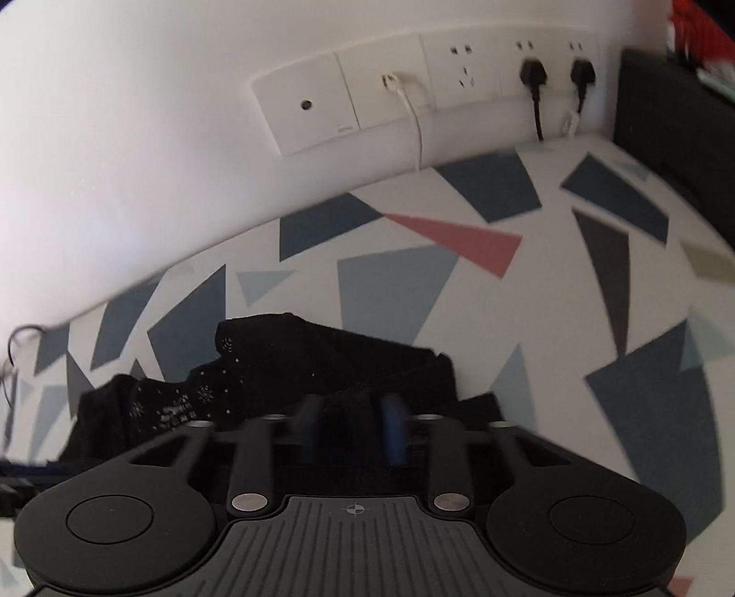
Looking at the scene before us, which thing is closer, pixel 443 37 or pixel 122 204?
pixel 443 37

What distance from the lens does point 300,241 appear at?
32.8 cm

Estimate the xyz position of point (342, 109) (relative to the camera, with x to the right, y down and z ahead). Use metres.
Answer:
(-0.008, -0.208, 0.294)

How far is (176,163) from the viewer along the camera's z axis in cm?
29.8

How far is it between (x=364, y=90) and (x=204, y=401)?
0.31 m

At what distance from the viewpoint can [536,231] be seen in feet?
0.84

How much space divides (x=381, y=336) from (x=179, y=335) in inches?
7.65

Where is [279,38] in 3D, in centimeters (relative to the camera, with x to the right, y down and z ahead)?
(-6.4, -25.5, 22.9)

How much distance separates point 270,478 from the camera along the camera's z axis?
6.5 cm

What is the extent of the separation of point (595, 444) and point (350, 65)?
36.0 cm

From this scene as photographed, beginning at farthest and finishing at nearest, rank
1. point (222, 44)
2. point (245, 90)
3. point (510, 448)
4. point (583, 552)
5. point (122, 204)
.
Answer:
point (122, 204) > point (245, 90) > point (222, 44) > point (510, 448) > point (583, 552)

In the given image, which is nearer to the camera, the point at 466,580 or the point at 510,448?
the point at 466,580

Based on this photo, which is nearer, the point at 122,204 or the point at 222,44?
the point at 222,44

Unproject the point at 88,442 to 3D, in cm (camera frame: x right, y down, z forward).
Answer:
(-23.1, 10.8, 22.3)

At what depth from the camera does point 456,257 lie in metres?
0.26

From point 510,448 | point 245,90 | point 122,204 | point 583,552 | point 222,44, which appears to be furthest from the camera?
point 122,204

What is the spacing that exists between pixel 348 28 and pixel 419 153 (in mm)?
155

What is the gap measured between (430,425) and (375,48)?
1.075ft

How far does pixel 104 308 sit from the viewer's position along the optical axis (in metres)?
0.38

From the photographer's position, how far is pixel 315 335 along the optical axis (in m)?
0.23

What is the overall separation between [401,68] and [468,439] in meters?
0.34

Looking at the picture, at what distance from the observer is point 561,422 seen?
0.17 m

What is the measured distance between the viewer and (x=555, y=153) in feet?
1.04
